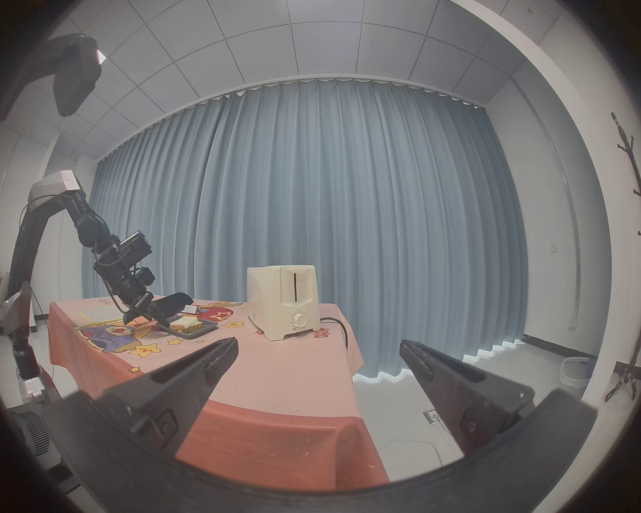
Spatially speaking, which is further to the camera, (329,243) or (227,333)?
(329,243)

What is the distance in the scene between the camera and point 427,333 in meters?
1.176

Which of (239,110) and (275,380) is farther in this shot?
(239,110)

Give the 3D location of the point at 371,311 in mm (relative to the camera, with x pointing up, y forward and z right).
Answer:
(-401, 1217, 385)

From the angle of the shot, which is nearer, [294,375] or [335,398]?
[335,398]

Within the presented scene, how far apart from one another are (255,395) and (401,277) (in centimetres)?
124.1

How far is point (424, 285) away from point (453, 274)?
292 millimetres

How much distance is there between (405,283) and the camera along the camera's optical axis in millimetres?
1213

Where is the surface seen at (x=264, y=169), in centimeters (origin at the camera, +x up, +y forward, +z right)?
(72.2, 130.8, -45.2)

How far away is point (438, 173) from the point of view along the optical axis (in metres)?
1.240

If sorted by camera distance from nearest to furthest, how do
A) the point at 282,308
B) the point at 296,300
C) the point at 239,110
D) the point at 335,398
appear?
the point at 335,398 → the point at 282,308 → the point at 296,300 → the point at 239,110

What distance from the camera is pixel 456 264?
1199mm

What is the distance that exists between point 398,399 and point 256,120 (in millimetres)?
2602

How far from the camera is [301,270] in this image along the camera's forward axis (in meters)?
0.390

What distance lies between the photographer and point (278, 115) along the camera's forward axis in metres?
1.368

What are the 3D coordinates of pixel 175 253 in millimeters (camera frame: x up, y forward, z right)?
(28, 1269, -1272)

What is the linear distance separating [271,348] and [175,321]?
0.258 m

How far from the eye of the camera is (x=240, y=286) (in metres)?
1.259

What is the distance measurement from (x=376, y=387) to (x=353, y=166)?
1.731m

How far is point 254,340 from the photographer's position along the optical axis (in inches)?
13.56

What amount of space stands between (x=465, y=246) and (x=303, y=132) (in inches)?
67.02

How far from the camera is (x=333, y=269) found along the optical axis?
126.1 centimetres

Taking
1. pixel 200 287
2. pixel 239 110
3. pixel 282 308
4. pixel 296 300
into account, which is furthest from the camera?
pixel 239 110
